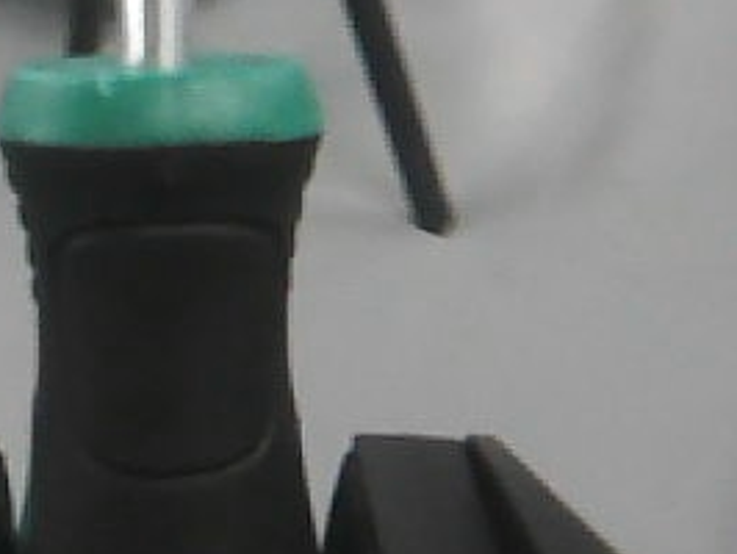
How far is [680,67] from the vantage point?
1924mm

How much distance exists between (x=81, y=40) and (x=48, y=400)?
1.709 m

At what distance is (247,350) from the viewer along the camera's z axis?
100 millimetres

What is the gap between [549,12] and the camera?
2.029m

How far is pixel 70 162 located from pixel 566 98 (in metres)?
1.815

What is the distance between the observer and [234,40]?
1.968m

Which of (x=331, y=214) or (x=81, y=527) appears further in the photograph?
(x=331, y=214)

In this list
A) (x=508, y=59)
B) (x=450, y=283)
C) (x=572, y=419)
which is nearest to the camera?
(x=572, y=419)

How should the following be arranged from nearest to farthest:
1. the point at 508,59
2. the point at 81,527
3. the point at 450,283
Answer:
the point at 81,527
the point at 450,283
the point at 508,59

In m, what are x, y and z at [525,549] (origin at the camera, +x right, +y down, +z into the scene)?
(0.011, 0.019, 0.100)

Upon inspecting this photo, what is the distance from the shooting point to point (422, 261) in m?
1.641

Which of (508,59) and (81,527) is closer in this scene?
(81,527)

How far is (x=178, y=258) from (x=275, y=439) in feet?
0.055

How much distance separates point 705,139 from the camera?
1809 mm

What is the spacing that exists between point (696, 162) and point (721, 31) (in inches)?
11.78

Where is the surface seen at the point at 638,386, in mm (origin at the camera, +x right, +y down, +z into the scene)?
(279, 113, 1509)

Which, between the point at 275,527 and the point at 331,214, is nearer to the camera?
the point at 275,527

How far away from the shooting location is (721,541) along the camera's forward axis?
4.505 feet

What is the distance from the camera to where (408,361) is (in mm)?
1526

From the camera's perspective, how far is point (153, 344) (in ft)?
0.323

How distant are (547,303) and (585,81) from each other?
0.437 metres

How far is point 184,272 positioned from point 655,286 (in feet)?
5.095

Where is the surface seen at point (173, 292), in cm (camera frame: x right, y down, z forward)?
(-1.4, 0.1, 9.8)
